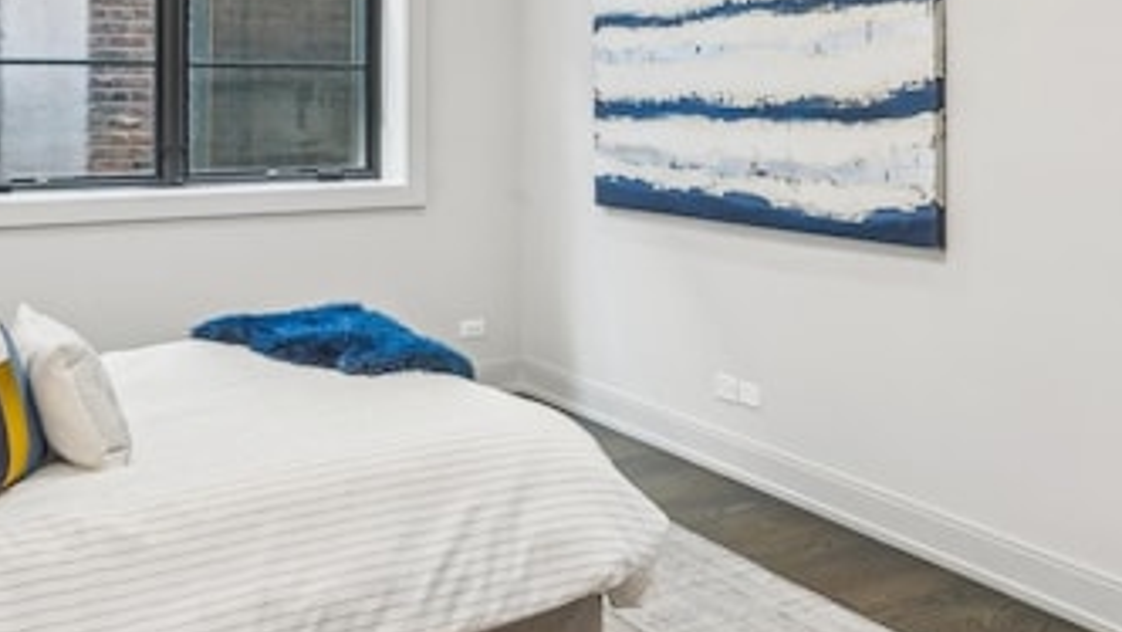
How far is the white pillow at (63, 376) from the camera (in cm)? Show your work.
Edges: (30, 304), (85, 469)
Physical size ≈ 32.0 cm
Size in pixels = sqrt((85 - 30)^2 + (469 - 304)^2) = 174 px
Focal length ≈ 1290 px
Distance = focal length * physical size / size in pixels = 1290 * 32.0 / 174 = 237.2 cm
